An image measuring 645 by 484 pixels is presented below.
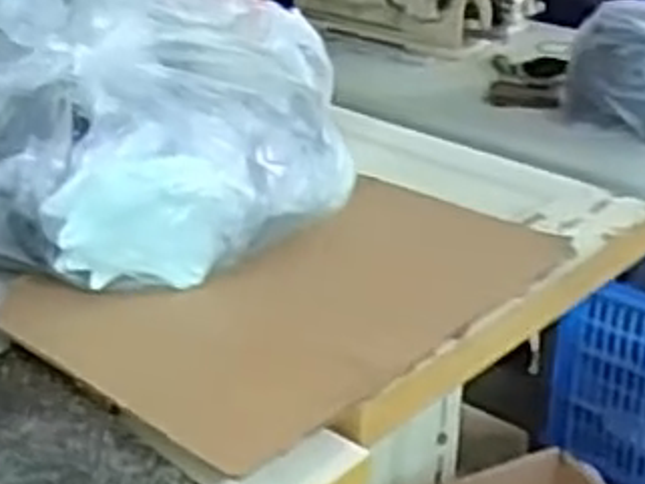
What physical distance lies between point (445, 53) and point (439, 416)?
0.642m

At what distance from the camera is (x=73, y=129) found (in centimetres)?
107.9

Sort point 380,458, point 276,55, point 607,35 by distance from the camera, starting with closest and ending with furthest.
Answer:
point 276,55 → point 380,458 → point 607,35

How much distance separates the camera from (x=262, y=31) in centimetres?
130.8

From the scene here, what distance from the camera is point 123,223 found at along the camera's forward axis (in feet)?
3.514

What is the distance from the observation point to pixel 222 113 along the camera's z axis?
1.123 m

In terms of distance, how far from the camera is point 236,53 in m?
1.225

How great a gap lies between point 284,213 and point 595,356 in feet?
1.985

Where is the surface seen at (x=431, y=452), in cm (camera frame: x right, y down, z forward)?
(12.7, 25.2, 145.1)

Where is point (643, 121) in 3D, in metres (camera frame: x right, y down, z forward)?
(0.407, -0.155, 1.556)

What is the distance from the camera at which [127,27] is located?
1.139 meters

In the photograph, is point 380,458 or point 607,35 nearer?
point 380,458

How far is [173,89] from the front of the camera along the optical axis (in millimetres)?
1119

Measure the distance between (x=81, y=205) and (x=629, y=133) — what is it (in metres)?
0.847

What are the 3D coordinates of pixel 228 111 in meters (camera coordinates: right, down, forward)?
(-0.091, -0.125, 1.125)

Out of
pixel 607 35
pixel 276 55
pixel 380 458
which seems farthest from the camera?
pixel 607 35

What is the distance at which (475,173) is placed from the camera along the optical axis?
1.425 metres

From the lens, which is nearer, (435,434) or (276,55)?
(276,55)

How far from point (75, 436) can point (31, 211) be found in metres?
0.229

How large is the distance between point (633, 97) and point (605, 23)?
110mm

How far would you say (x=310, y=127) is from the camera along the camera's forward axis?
1.209 m

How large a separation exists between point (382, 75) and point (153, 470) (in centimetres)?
108.8
